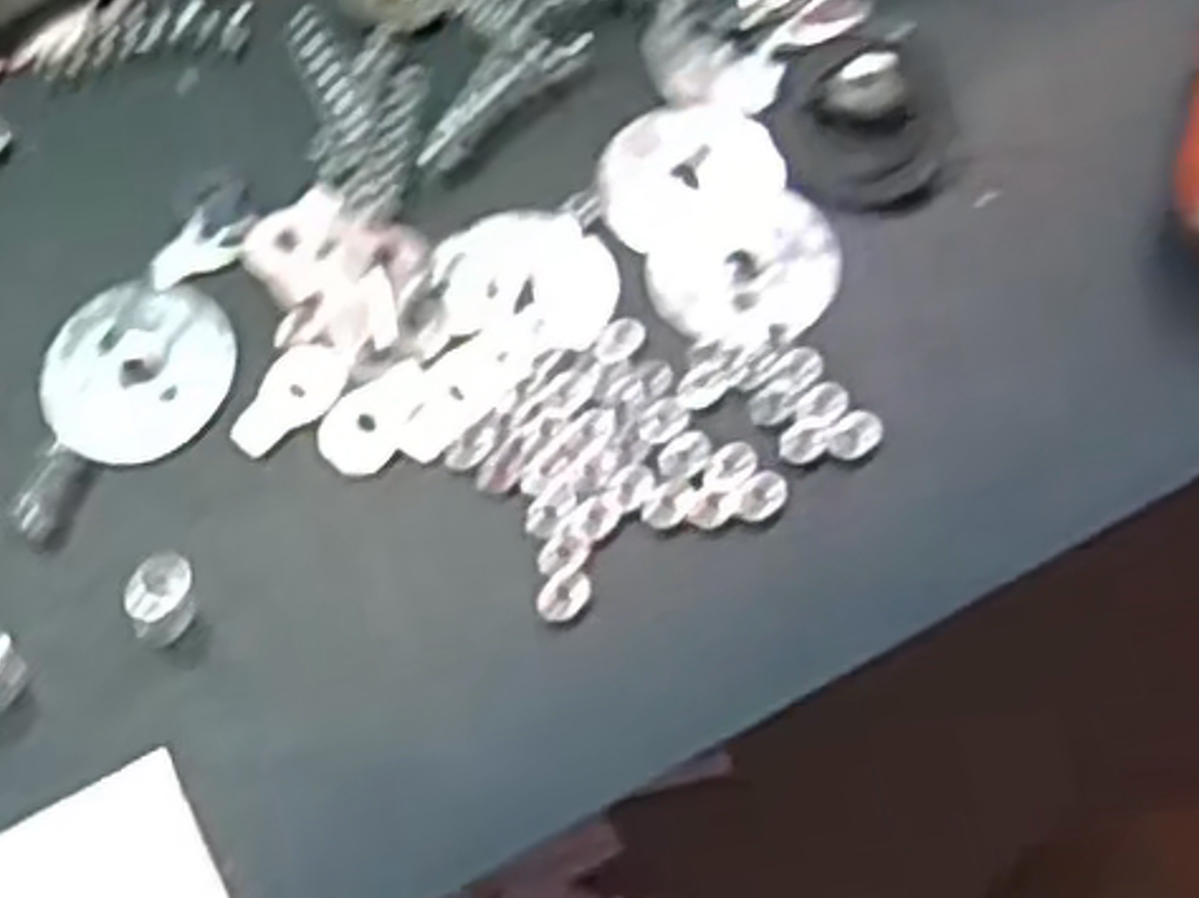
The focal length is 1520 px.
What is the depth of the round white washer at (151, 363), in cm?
39.2
